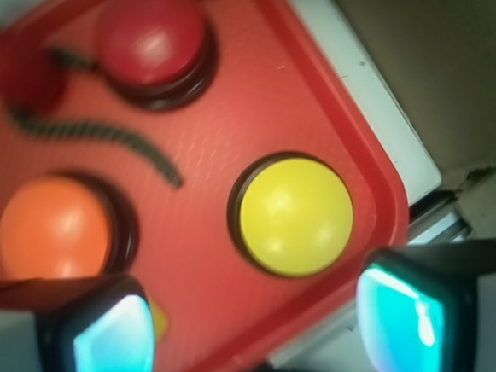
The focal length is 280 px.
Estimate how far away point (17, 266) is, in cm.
15.9
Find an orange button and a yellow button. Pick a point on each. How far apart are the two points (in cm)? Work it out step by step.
Orange button: at (53, 229), depth ≈ 16.0 cm
Yellow button: at (294, 217), depth ≈ 16.7 cm
Gap in the image plane ≈ 14.3 cm
Depth gap = 16.7 − 16.0 = 0.7 cm
Straight-line distance = √(gap in the image plane² + depth gap²) = √(14.3² + 0.7²) = 14.3 cm
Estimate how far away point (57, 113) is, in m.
0.199
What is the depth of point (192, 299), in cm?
19.8
